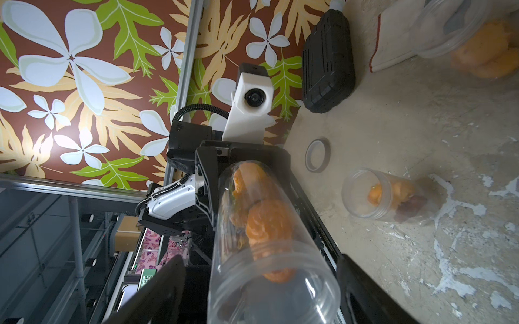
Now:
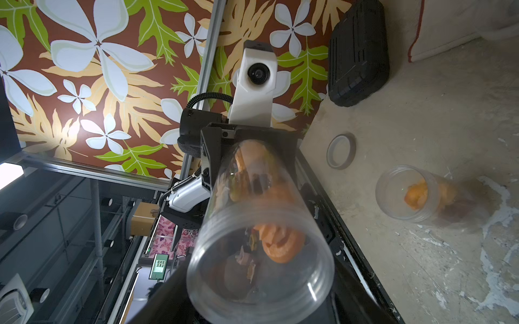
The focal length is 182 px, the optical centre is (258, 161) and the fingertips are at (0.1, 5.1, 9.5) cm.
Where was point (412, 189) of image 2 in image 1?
[374, 189]
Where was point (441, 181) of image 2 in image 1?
[395, 181]
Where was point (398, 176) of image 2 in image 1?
[359, 178]
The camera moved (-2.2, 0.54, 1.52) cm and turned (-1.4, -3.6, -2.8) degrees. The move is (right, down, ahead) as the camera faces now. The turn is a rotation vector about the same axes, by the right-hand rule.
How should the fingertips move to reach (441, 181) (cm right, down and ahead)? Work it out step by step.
Same point in image 1: (395, 181)
Lens distortion: small
Corrected for the turn = (395, 181) rotated by (1.4, 3.6, 2.8) degrees = (412, 185)
Disparity in x = 412 - 441 = -29 px
Pixels from centre = 412 - 258 = 154 px
Depth = (focal length * move right - pixels from centre * move ahead) / disparity = (182 * (-2.2) - 154 * 1.52) / (-29) = (-400.4 - 234.08) / (-29) = -634.48 / (-29) = 21.9 cm
Right of the camera = (x - centre x) * depth / focal length = (441 - 258) * 21.9 / 182 = 22.0 cm
Down from the camera = (y - centre y) * depth / focal length = (181 - 161) * 21.9 / 182 = 2.4 cm
Offset = (right, down, depth) - fingertips = (22.0, 2.4, 21.9) - (0.1, 5.1, 9.5) = (21.9, -2.7, 12.4) cm
Between the fingers? no
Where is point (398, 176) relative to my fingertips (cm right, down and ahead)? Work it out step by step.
Same point in image 1: (359, 178)
Lens distortion: small
Corrected for the turn = (359, 178) rotated by (1.4, 3.6, 2.8) degrees = (373, 179)
Disparity in x = 373 - 398 = -25 px
Pixels from centre = 373 - 258 = 115 px
Depth = (focal length * move right - pixels from centre * move ahead) / disparity = (182 * (-2.2) - 115 * 1.52) / (-25) = (-400.4 - 174.8) / (-25) = -575.2 / (-25) = 23.0 cm
Right of the camera = (x - centre x) * depth / focal length = (398 - 258) * 23.0 / 182 = 17.7 cm
Down from the camera = (y - centre y) * depth / focal length = (176 - 161) * 23.0 / 182 = 1.9 cm
Offset = (right, down, depth) - fingertips = (17.7, 1.9, 23.0) - (0.1, 5.1, 9.5) = (17.6, -3.2, 13.5) cm
Between the fingers? no
